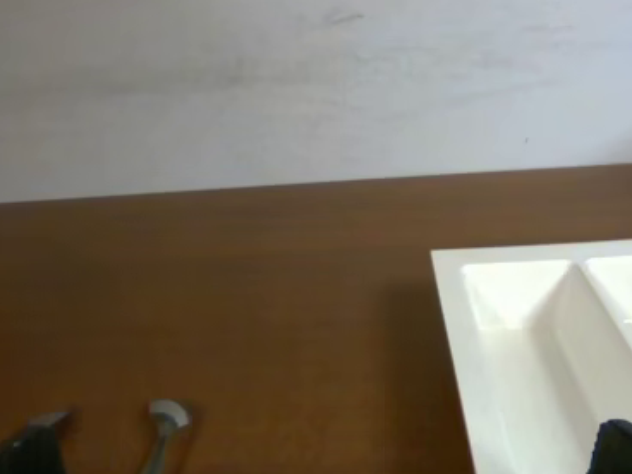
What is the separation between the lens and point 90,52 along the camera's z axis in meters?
0.58

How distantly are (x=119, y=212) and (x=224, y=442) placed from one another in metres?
0.36

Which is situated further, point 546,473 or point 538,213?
point 538,213

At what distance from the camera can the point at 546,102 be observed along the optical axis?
0.56 m

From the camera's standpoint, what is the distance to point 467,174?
23.68 inches

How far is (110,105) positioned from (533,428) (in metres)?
0.51

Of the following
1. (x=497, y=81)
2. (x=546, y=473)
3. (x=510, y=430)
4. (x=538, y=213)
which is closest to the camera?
(x=546, y=473)

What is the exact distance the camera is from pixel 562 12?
526mm

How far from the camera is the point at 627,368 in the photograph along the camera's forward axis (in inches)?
11.05

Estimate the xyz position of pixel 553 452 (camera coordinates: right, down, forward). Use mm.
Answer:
(126, 114, 287)

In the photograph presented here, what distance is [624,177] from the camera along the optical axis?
0.56 meters

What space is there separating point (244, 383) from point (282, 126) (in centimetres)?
32.2

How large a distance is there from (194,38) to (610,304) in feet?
1.47

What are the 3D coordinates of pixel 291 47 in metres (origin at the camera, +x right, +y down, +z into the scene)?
(-0.024, -0.188, 0.561)

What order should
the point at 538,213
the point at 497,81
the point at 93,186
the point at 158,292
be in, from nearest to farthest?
the point at 158,292 → the point at 538,213 → the point at 497,81 → the point at 93,186

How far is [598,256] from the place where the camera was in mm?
353

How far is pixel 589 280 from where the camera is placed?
1.101 ft

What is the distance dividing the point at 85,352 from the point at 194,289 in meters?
0.10

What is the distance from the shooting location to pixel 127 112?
602mm

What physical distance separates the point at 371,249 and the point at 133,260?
8.56 inches

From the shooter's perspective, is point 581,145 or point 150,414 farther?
point 581,145

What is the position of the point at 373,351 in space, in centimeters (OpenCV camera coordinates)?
(3.9, 7.7, 37.1)
